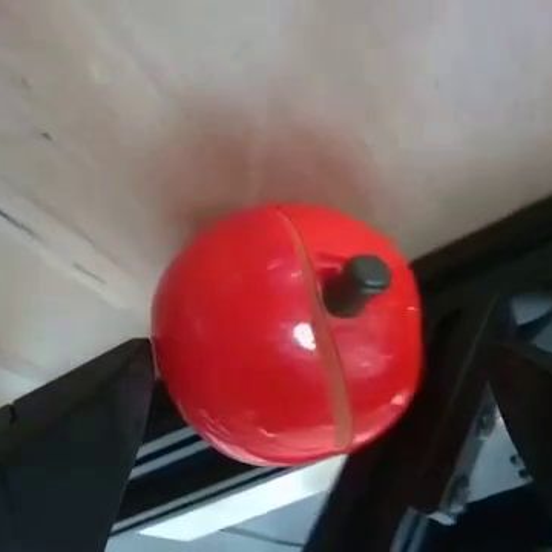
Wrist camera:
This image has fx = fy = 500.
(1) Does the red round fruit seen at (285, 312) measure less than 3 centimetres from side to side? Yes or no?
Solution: no
